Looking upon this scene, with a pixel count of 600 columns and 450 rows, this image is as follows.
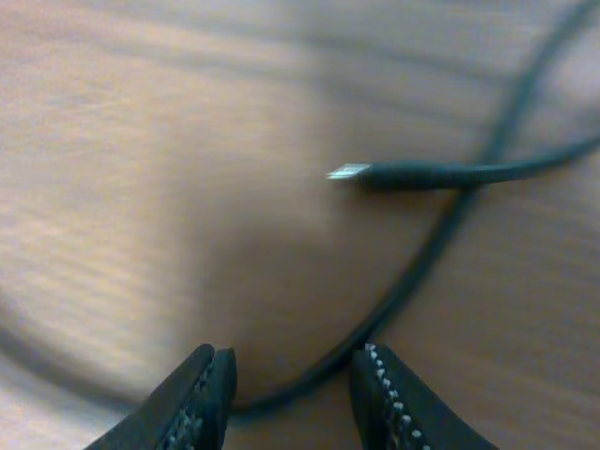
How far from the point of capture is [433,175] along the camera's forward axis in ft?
0.352

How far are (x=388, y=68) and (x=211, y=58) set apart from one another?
0.172 feet

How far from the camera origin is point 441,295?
0.102 meters

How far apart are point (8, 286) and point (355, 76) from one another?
0.116 meters

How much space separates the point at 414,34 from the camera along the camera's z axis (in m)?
0.117

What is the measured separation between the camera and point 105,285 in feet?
0.362

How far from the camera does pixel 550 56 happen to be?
11.2cm

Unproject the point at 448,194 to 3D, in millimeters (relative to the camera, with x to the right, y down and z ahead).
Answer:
(39, -8, 107)

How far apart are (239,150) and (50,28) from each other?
80 millimetres

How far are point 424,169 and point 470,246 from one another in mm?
23

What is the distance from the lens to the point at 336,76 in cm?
11.7

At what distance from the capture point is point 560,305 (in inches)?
3.87

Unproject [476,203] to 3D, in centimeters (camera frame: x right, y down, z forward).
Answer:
(4.6, -0.6, 10.6)

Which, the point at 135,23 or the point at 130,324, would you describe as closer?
the point at 130,324

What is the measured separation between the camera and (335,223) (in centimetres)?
10.8
